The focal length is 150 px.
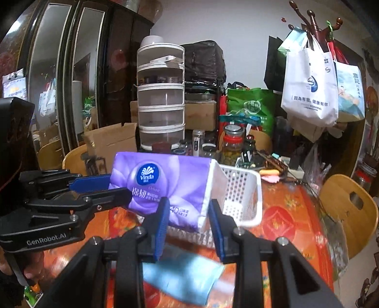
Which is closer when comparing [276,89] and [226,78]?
[276,89]

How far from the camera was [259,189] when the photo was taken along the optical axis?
0.31 m

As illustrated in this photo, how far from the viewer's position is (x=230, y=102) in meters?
1.11

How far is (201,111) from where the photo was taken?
1032 mm

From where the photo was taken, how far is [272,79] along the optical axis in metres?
0.78

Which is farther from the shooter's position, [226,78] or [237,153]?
[226,78]

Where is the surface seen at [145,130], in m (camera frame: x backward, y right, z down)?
(-0.691, -0.212, -0.115)

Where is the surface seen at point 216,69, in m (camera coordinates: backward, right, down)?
(-0.959, 0.194, -0.624)

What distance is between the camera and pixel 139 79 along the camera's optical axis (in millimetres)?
667

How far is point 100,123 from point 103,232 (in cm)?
87.3

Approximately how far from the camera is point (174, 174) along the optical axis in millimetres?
120

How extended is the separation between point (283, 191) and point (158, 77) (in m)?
0.78

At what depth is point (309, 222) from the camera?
0.32 m

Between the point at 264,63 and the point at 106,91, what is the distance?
1.39 metres

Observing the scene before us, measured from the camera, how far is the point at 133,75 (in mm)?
1151

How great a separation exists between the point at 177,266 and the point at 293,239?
1.009 feet

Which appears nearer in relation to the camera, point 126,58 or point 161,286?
point 161,286
